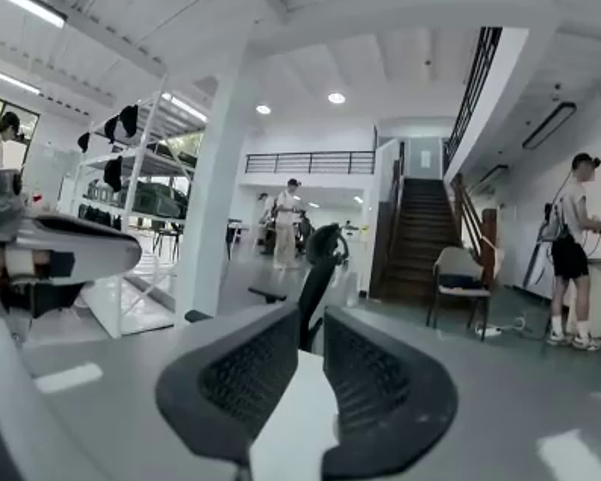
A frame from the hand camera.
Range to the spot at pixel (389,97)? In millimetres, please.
The spot at pixel (389,97) sits about 5257mm away.
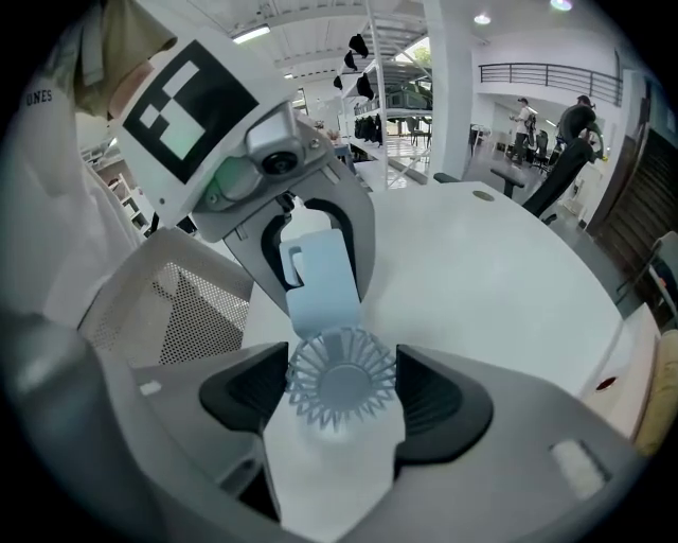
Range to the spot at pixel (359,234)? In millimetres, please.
The spot at pixel (359,234) sits about 126mm away.
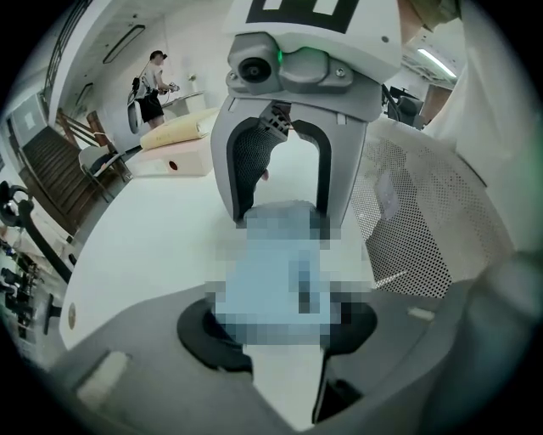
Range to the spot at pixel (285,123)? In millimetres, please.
The spot at pixel (285,123) sits about 135mm away.
